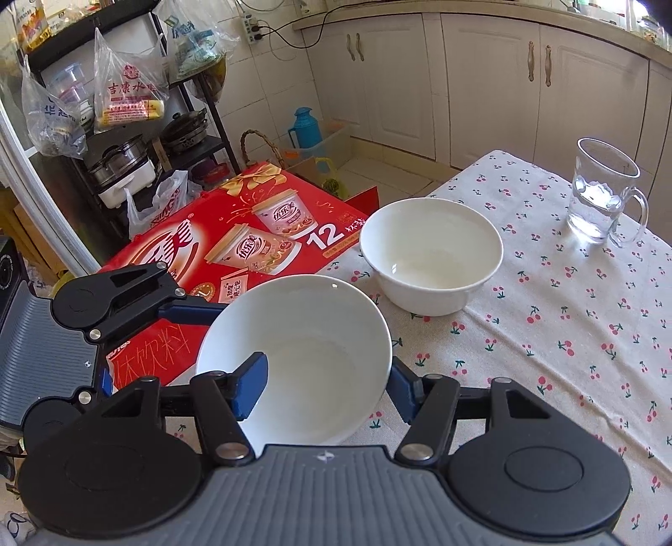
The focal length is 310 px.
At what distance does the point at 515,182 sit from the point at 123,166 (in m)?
1.15

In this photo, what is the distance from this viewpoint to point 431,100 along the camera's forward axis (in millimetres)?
1080

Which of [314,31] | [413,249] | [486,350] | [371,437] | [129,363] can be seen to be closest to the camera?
[371,437]

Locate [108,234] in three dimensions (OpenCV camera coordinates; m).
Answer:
(-0.892, -0.224, 1.055)

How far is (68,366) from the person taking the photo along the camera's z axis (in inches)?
4.78

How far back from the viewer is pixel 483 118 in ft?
3.11

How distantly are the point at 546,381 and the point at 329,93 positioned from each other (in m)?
1.76

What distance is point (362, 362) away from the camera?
0.15 m

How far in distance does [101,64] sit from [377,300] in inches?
44.08

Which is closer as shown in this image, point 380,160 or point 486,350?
point 486,350

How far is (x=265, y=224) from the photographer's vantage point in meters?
0.43

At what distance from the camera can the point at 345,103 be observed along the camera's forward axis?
1.48 meters

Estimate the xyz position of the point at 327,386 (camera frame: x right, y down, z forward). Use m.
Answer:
(0.001, 0.051, 0.160)

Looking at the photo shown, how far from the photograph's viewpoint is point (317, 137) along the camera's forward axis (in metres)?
1.48

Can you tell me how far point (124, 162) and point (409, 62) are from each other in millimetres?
1174

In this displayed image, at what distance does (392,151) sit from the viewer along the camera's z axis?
1.46 metres

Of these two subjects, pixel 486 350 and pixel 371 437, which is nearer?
pixel 371 437

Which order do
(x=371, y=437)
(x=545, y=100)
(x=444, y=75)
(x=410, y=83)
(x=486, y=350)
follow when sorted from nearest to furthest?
(x=371, y=437) → (x=486, y=350) → (x=545, y=100) → (x=444, y=75) → (x=410, y=83)

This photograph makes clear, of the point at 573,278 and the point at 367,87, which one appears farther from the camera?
the point at 367,87

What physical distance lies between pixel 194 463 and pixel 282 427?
0.335 feet

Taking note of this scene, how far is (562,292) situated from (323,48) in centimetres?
164.4

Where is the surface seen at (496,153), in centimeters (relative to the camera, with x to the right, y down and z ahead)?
(26.9, -21.3, 40.7)

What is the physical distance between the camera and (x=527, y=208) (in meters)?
0.31
